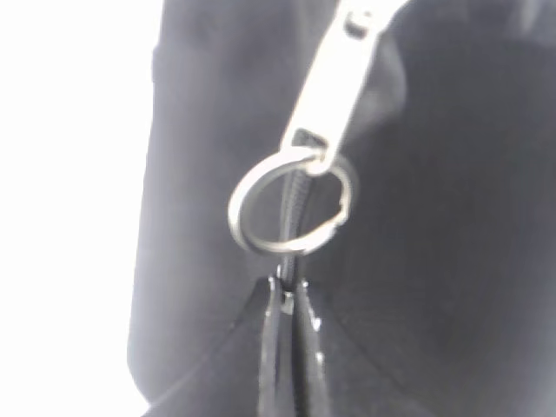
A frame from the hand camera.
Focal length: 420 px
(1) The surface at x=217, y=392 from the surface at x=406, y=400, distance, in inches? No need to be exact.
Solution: 1 in
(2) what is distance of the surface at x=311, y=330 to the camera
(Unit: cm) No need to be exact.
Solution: 9 cm
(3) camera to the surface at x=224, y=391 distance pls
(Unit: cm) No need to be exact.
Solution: 7 cm
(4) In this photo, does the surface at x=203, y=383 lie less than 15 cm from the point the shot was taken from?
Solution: Yes
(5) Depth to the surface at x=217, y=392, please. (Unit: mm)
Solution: 67 mm
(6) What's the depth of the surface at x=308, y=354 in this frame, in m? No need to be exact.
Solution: 0.08 m
